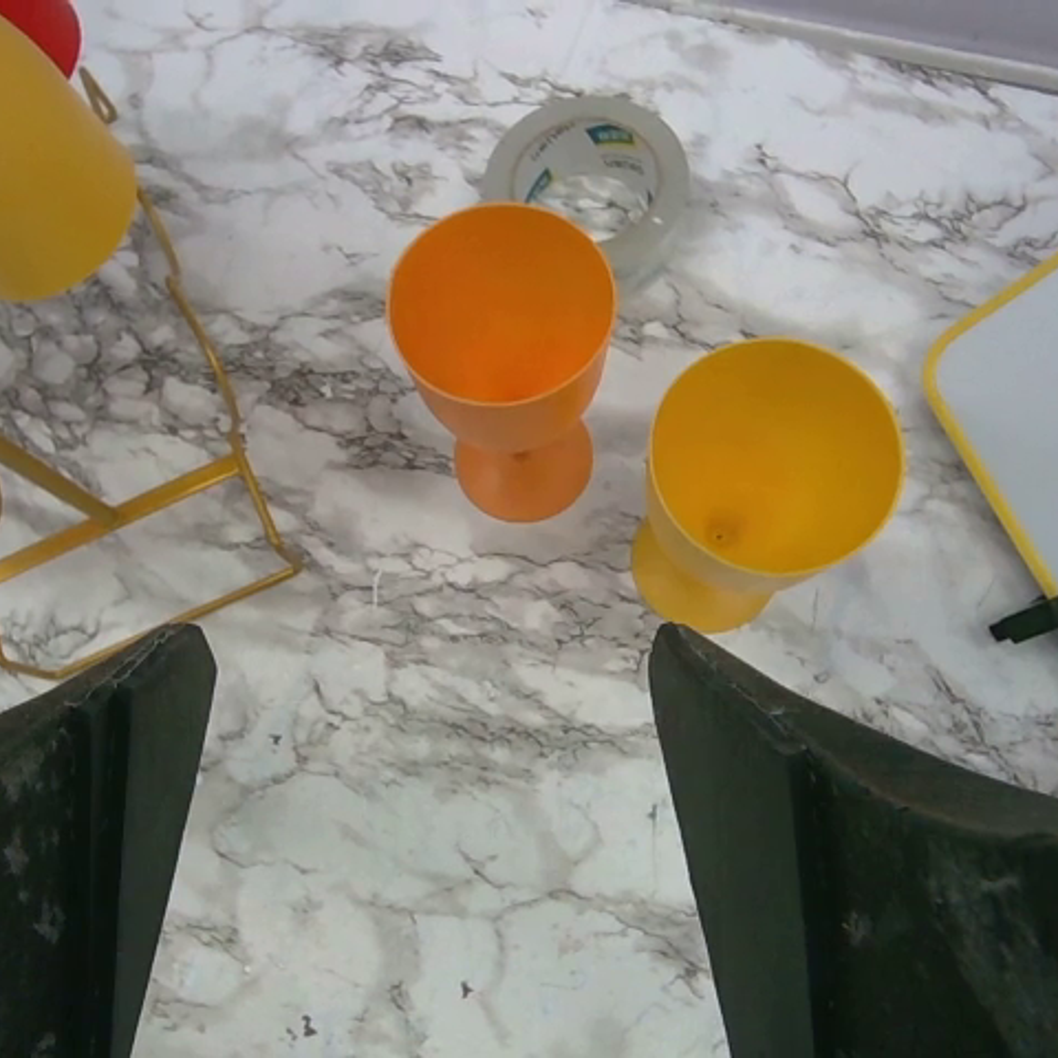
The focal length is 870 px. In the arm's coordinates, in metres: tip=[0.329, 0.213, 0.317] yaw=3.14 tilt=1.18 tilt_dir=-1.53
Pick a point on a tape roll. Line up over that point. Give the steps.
Tape roll: at (587, 148)
Going straight down, the gripper lands at: (523, 752)
Gap right in the picture ≈ 0.051 m
Gap up in the picture ≈ 0.330 m
Picture right, in the arm's axes = (cos(yaw), sin(yaw)) = (cos(3.14), sin(3.14)) = (-1.000, 0.002)
Picture up, in the arm's axes = (-sin(yaw), cos(yaw)) = (-0.002, -1.000)
Move = gap right × picture right + gap up × picture up = 0.051 × (-1.000, 0.002) + 0.330 × (-0.002, -1.000) = (-0.052, -0.330) m
Goal = tip + move = (0.329, 0.213) + (-0.052, -0.330) = (0.277, -0.117) m
Length of the move = √((-0.052)² + (-0.330)²) = 0.334 m
Lined up before moving (within 0.02 m)? 0.334 ≥ 0.02, so no
